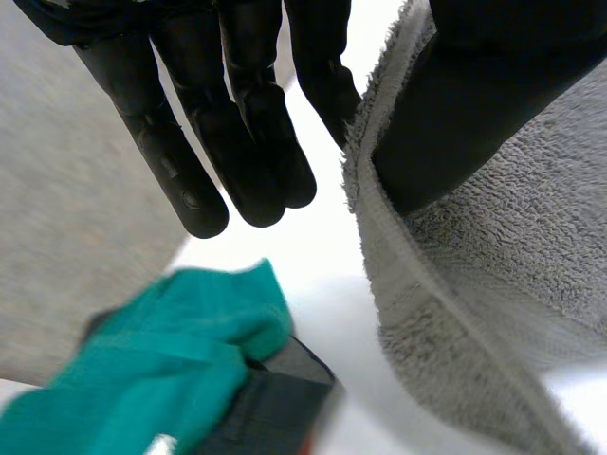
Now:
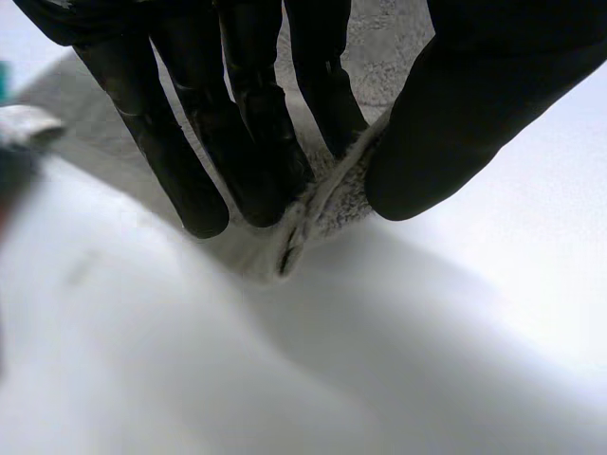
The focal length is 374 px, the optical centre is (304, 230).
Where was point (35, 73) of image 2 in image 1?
[296, 272]
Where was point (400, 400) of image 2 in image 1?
out of view
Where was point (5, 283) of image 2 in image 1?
out of view
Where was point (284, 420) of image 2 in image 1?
out of view
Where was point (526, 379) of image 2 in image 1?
out of view
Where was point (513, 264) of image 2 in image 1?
out of view
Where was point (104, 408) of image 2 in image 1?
out of view
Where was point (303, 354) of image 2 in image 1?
out of view
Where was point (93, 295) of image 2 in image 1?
out of view
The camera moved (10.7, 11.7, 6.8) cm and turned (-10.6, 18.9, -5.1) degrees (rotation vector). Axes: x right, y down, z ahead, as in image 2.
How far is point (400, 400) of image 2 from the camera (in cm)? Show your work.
Same point in image 1: out of view, so can't triangulate
Depth by eye ≈ 19.5 cm
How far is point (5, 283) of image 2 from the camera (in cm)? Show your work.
Same point in image 1: out of view, so can't triangulate
Depth by eye ≈ 24.7 cm
